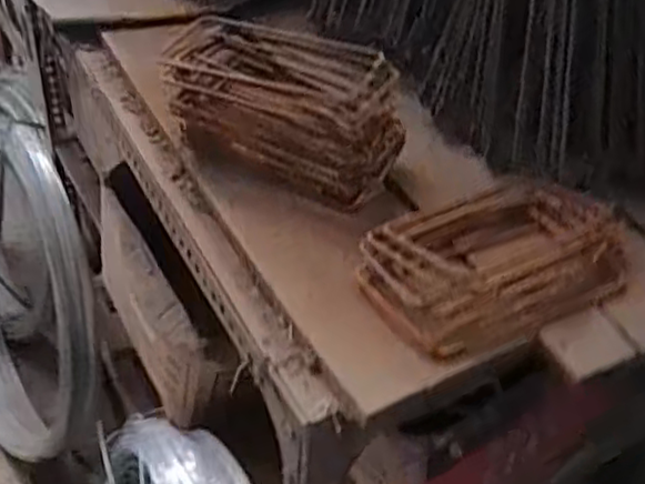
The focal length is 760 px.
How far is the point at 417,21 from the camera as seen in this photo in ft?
2.75

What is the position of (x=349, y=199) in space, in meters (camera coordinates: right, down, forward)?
(0.025, -0.040, 0.715)

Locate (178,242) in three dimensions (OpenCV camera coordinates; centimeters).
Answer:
(-13.6, 0.1, 71.6)

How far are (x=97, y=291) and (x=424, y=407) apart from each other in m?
1.15

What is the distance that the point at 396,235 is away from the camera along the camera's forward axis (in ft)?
2.05

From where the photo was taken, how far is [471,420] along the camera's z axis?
0.62 meters

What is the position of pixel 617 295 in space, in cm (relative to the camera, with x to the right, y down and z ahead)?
(24.3, 4.4, 62.2)

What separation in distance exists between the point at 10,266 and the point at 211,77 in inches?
52.88

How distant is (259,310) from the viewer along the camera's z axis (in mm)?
614

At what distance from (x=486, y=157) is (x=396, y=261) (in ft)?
0.66

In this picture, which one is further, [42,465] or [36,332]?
[36,332]

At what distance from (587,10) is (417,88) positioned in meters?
0.21

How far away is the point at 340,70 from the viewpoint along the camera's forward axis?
74.5cm

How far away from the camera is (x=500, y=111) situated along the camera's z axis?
2.486 ft

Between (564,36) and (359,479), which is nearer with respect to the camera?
(359,479)

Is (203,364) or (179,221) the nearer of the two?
(179,221)

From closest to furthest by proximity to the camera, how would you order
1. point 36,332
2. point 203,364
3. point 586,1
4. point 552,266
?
point 552,266 < point 586,1 < point 203,364 < point 36,332

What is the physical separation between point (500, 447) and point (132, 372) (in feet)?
3.15

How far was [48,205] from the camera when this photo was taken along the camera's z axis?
63.77 inches

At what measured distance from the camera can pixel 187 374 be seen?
81.9 centimetres

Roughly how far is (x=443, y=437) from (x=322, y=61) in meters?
0.37

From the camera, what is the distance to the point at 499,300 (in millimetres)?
583

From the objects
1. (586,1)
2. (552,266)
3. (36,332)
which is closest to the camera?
(552,266)
